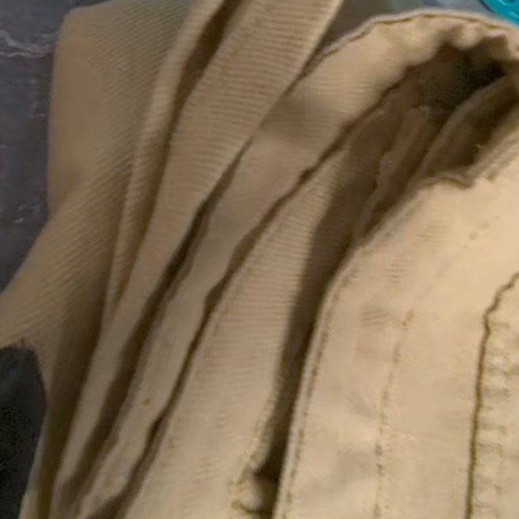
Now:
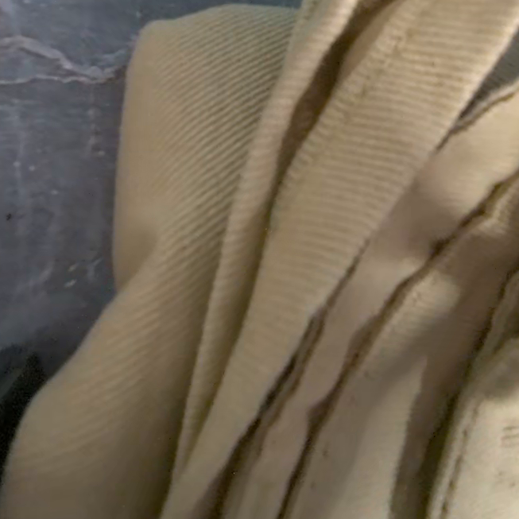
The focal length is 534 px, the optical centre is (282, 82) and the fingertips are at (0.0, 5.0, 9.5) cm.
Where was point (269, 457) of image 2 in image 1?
[170, 321]
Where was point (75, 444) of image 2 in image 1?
[26, 324]
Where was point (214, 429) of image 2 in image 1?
[128, 298]
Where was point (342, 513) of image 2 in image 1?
[233, 376]
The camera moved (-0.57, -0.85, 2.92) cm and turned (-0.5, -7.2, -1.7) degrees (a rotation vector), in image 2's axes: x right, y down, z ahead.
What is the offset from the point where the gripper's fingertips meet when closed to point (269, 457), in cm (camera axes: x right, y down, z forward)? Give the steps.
Match in image 1: (170, 321)
Lens distortion: small
Corrected for the turn = (170, 321) rotated by (0.5, 7.2, 1.7) degrees = (232, 309)
Disparity in y = 309 − 457 = -148 px
Pixels from centre = 309 − 82 = 227 px
Depth = (focal length × move down − pixels from centre × move ahead) / disparity = (534 × (-0.85) − 227 × 2.92) / (-148) = (-453.9 − 662.84) / (-148) = -1116.74 / (-148) = 7.5 cm
Right of the camera ≈ -0.2 cm
Down from the camera ≈ 5.0 cm
Offset = (right, down, depth) − fingertips = (-0.2, 5.0, 7.5) − (0.0, 5.0, 9.5) = (-0.2, 0.0, -2.0) cm
Would the fingertips close on that exact spot? yes
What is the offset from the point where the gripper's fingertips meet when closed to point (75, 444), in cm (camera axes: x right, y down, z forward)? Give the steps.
Match in image 1: (26, 324)
Lens distortion: small
Corrected for the turn = (26, 324) rotated by (0.5, 7.2, 1.7) degrees = (99, 300)
Disparity in y = 300 − 444 = -144 px
Pixels from centre = 300 − 82 = 218 px
Depth = (focal length × move down − pixels from centre × move ahead) / disparity = (534 × (-0.85) − 218 × 2.92) / (-144) = (-453.9 − 636.56) / (-144) = -1090.46 / (-144) = 7.6 cm
Right of the camera ≈ -3.0 cm
Down from the camera ≈ 4.8 cm
Offset = (right, down, depth) − fingertips = (-3.0, 4.8, 7.6) − (0.0, 5.0, 9.5) = (-3.0, -0.2, -1.9) cm
Would the fingertips close on that exact spot? maybe
